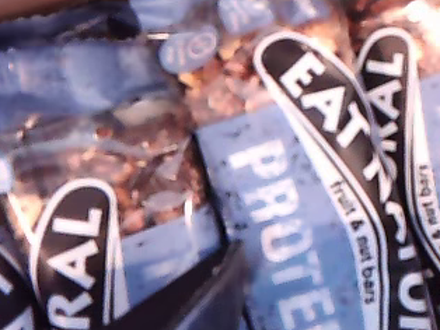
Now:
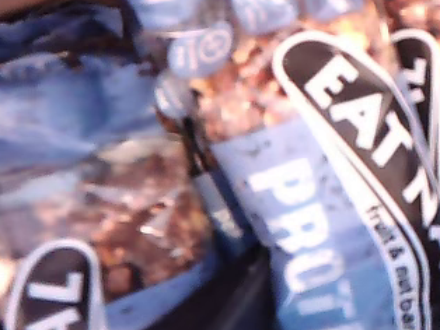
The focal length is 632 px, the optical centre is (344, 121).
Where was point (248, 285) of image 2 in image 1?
on the gripper
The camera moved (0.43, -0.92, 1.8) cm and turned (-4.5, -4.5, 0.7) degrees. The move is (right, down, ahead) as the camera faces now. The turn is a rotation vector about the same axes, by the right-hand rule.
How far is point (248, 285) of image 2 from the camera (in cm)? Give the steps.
Same point in image 1: it moves with the camera, so can't triangulate
Estimated depth ~ 10.6 cm
